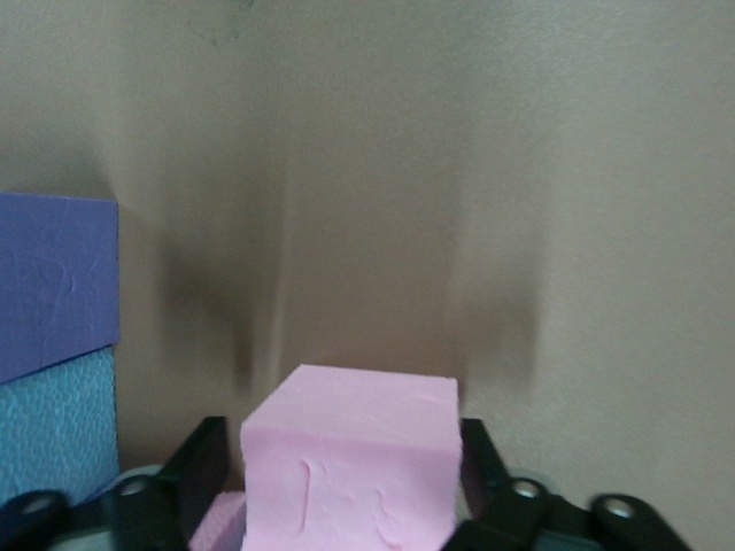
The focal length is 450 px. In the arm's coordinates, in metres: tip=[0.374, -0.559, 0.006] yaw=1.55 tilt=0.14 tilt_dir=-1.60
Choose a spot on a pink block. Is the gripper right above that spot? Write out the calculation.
Pink block: at (353, 459)
Where the gripper would land: (343, 448)
Error right in the picture ≈ 0.013 m
Error up in the picture ≈ 0.018 m, after correcting for the viewing angle (in raw pixels, the point is below the landing spot)
Picture right, in the arm's axes = (cos(yaw), sin(yaw)) = (cos(1.55), sin(1.55)) = (0.021, 1.000)
Picture up, in the arm's axes = (-sin(yaw), cos(yaw)) = (-1.000, 0.021)
Move = error right * picture right + error up * picture up = 0.013 * (0.021, 1.000) + 0.018 * (-1.000, 0.021) = (-0.018, 0.013) m
Goal = tip + move = (0.374, -0.559) + (-0.018, 0.013) = (0.356, -0.546) m
Length of the move = sqrt((-0.018)^2 + 0.013^2) = 0.022 m
Lined up (within 0.02 m)? 0.022 >= 0.02, so no
